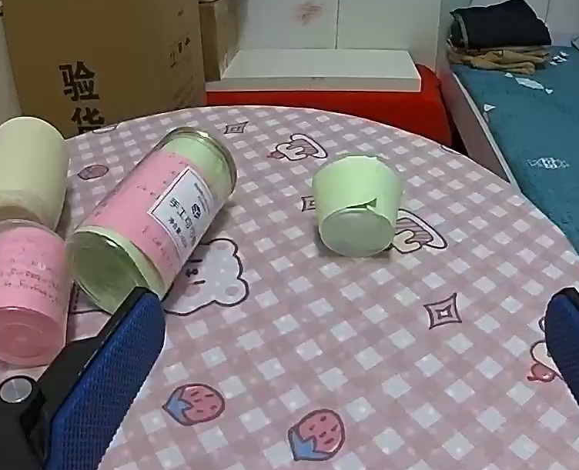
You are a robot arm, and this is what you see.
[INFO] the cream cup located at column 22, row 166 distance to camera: 0.317 metres
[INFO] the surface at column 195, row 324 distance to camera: 0.287 metres
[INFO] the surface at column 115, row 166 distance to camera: 0.438 metres
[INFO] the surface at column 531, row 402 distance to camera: 0.222 metres
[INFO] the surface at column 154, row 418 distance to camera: 0.236 metres
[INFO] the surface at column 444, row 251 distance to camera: 0.324 metres
